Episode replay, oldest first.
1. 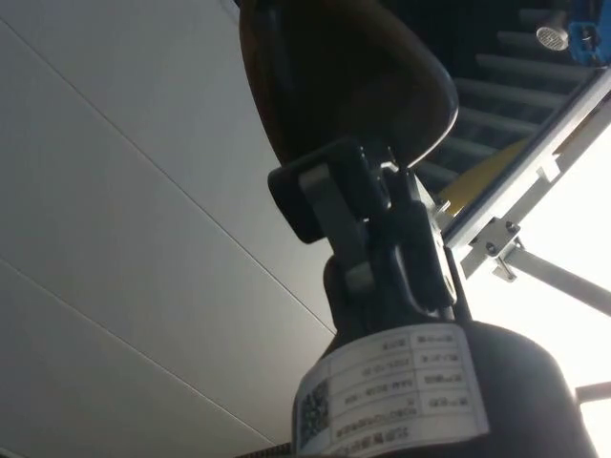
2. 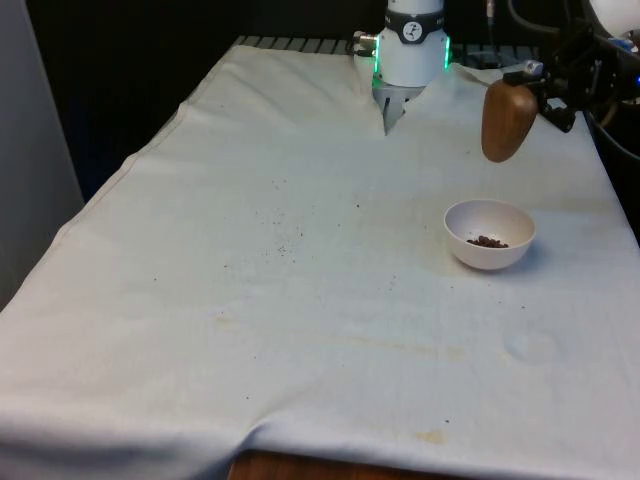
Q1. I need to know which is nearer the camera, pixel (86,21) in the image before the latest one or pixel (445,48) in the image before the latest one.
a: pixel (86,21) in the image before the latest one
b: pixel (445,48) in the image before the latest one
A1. a: pixel (86,21) in the image before the latest one

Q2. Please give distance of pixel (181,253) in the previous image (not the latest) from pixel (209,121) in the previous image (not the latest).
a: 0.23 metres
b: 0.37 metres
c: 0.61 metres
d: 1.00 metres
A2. b: 0.37 metres

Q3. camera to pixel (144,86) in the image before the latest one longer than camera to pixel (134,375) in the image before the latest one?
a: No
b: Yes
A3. a: No

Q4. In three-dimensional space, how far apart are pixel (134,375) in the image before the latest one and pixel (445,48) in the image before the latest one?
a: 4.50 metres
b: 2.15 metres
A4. b: 2.15 metres

